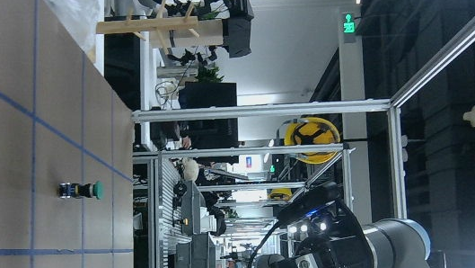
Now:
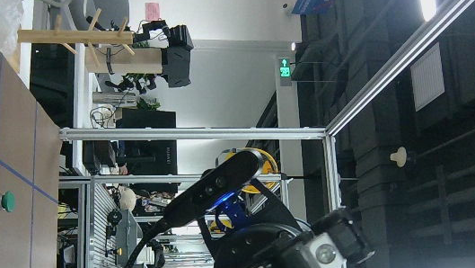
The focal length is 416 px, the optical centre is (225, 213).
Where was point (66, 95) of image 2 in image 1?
[133, 73]
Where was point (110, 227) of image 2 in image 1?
[176, 198]
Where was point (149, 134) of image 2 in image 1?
[213, 113]
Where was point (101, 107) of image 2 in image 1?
[165, 81]
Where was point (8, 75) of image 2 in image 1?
[89, 72]
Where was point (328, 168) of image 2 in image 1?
[391, 140]
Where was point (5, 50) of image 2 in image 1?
[86, 47]
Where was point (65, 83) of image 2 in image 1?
[132, 61]
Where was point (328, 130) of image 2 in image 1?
[393, 101]
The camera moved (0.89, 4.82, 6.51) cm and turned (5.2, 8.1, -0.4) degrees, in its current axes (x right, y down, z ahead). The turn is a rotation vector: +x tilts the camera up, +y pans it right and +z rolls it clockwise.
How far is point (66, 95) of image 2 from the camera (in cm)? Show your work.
In image 1: (133, 73)
Lens distortion: small
Corrected for the turn = (133, 73) rotated by (-5.2, -8.1, 0.4) degrees = (73, 108)
Shift in y = 108 - 95 = 13 px
Pixels from centre = 108 - 213 = -105 px
Depth = (focal length * move down - pixels from centre * move ahead) / shift = (416 * 4.82 - (-105) * 6.51) / 13 = (2005.12 - (-683.55)) / 13 = 2688.67 / 13 = 206.8 cm
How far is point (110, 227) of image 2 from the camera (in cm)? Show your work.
In image 1: (176, 198)
Lens distortion: small
Corrected for the turn = (176, 198) rotated by (-5.2, -8.1, 0.4) degrees = (115, 235)
Shift in y = 235 - 227 = 8 px, too small to triangulate
Depth by eye ≈ 231.0 cm
